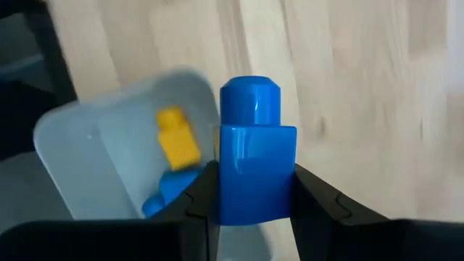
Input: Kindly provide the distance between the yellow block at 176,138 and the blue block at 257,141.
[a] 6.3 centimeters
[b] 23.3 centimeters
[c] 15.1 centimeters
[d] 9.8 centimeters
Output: c
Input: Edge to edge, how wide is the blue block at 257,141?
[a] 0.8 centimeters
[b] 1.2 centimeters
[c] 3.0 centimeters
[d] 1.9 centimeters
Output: c
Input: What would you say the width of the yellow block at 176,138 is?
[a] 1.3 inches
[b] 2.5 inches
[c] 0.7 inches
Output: a
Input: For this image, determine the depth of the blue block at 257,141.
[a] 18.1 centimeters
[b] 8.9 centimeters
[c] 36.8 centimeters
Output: b
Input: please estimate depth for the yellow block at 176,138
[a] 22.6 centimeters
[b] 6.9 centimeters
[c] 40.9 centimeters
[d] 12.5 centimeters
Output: a
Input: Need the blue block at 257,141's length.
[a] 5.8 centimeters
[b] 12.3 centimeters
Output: a
